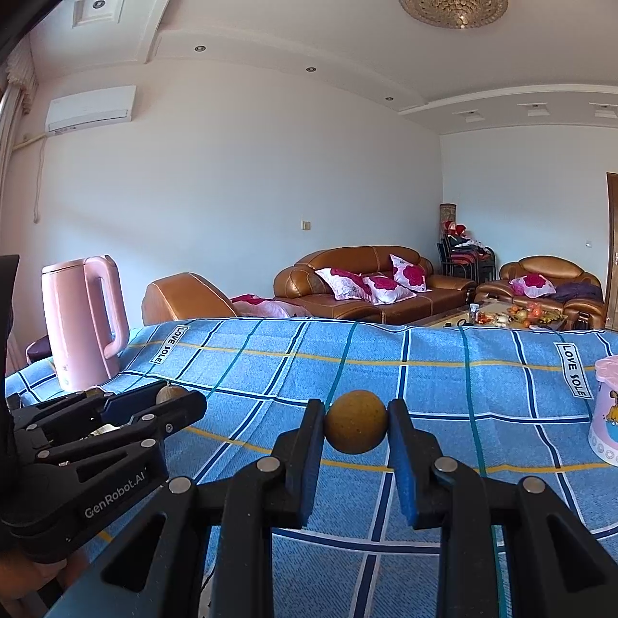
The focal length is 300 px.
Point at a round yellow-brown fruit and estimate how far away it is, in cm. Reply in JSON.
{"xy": [356, 420], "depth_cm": 11.0}
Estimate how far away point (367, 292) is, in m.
2.426
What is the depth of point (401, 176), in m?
3.492
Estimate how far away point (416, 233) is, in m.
3.821
